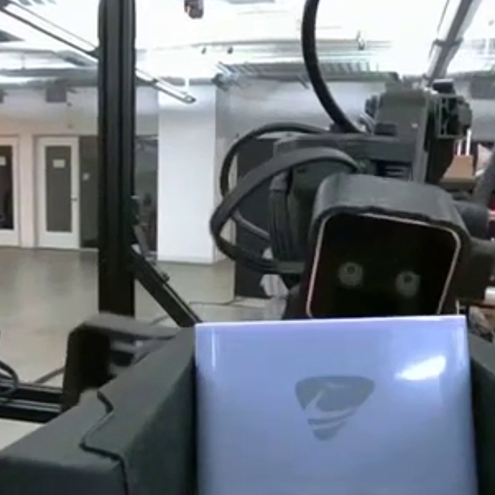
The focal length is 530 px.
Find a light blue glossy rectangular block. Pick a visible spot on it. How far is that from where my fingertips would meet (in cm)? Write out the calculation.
Where the fingertips would meet: at (321, 346), depth ≈ 10.9 cm
Light blue glossy rectangular block: at (339, 459), depth ≈ 7.9 cm
Ahead = object depth - fingertip depth = 7.9 - 10.9 = -3.0 cm
Right of the fingertips ≈ 0.0 cm
Down from the fingertips ≈ 1.2 cm
Straight-line distance = sqrt(ahead^2 + right^2 + down^2) = sqrt((-3.0)^2 + 0.0^2 + 1.2^2) = 3.2 cm
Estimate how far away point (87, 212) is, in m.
5.650
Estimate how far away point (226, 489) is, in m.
0.079
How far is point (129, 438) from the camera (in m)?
0.062
